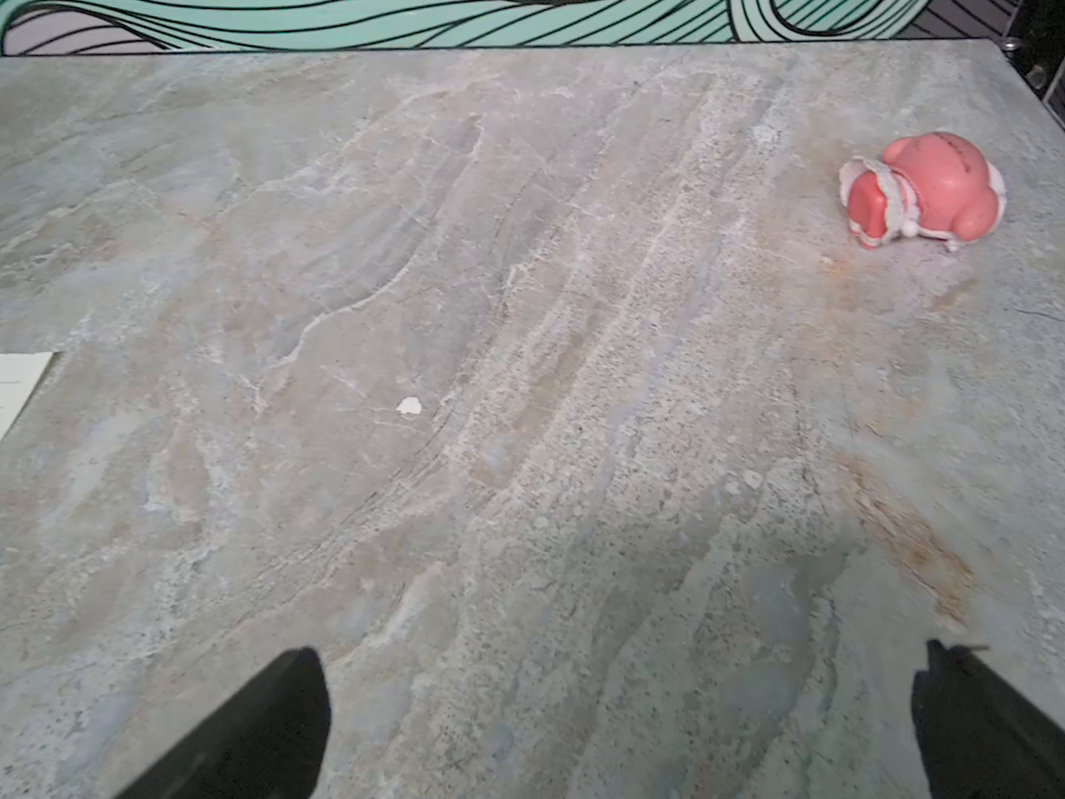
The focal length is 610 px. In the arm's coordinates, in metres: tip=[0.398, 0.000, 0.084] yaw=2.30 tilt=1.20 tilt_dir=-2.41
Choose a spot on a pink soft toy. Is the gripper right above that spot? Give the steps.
Pink soft toy: at (933, 185)
Where the gripper would land: (607, 776)
Gap right in the image ≈ 0.138 m
Gap up in the image ≈ 0.198 m
Image right, in the arm's axes = (cos(yaw), sin(yaw)) = (cos(2.30), sin(2.30)) = (-0.666, 0.746)
Image up, in the arm's axes = (-sin(yaw), cos(yaw)) = (-0.746, -0.666)
Move = gap right × image right + gap up × image up = 0.138 × (-0.666, 0.746) + 0.198 × (-0.746, -0.666) = (-0.240, -0.029) m
Target = tip + move = (0.398, 0.000) + (-0.240, -0.029) = (0.158, -0.029) m
Length of the move = √((-0.240)² + (-0.029)²) = 0.242 m
Lined up (within 0.02 m)? 0.242 ≥ 0.02, so no
